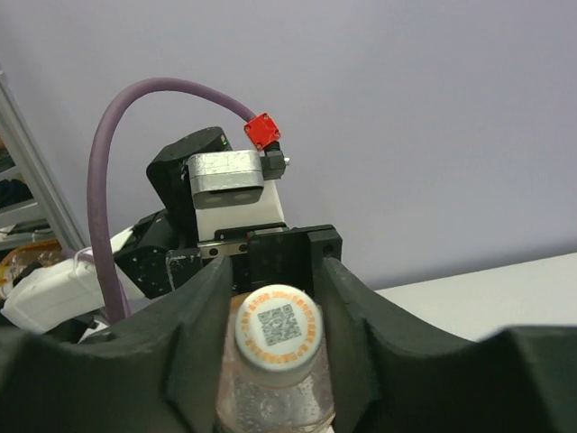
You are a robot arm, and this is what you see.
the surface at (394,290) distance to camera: 81.0 centimeters
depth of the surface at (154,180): 32.3 centimeters
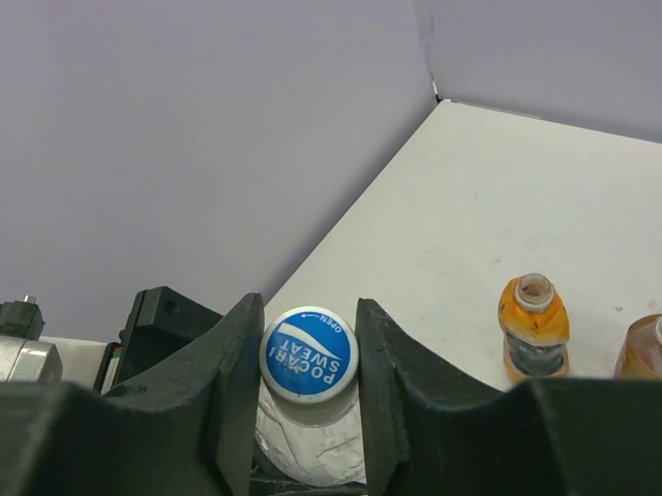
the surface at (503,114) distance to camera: 82.4 centimeters
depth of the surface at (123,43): 47.4 centimeters
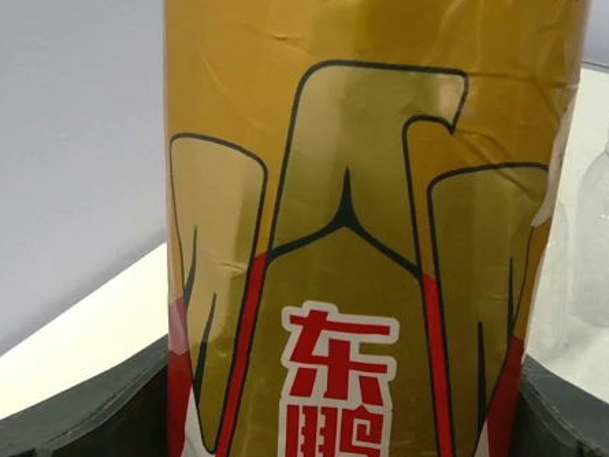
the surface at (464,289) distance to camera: 8.1 centimeters
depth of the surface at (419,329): 8.1 centimeters
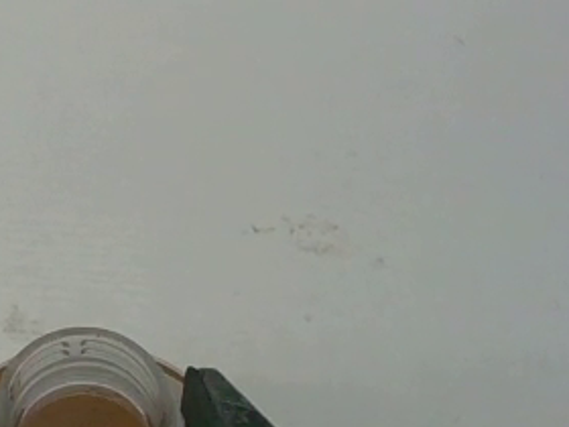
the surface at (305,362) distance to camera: 33.0 centimeters
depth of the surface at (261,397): 31.9 centimeters
